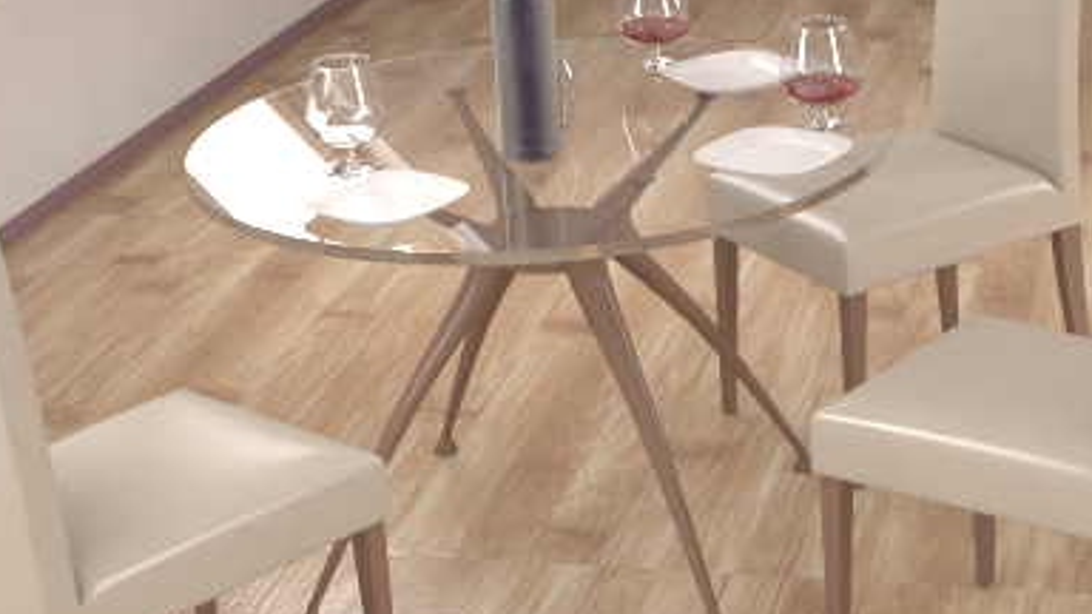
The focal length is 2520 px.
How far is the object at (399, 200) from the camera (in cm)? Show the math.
Edges: (310, 209), (468, 183)
Actual size: about 24.9 cm
Apparent size = sqrt((468 - 310)^2 + (209 - 183)^2) = 160 px
Depth = focal length * actual size / apparent size = 2520 * 24.9 / 160 = 392.2 cm
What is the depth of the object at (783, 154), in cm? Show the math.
Edges: (696, 150), (851, 150)
Actual size: about 25.0 cm
Apparent size = 851 - 696 = 155 px
Depth = focal length * actual size / apparent size = 2520 * 25.0 / 155 = 406.5 cm
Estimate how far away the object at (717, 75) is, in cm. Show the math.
Edges: (664, 73), (783, 58)
Actual size: about 21.6 cm
Apparent size = sqrt((783 - 664)^2 + (73 - 58)^2) = 120 px
Depth = focal length * actual size / apparent size = 2520 * 21.6 / 120 = 453.6 cm
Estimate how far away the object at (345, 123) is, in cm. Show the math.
Edges: (345, 53), (345, 176)
Actual size: about 20.2 cm
Apparent size = 176 - 53 = 123 px
Depth = focal length * actual size / apparent size = 2520 * 20.2 / 123 = 413.9 cm
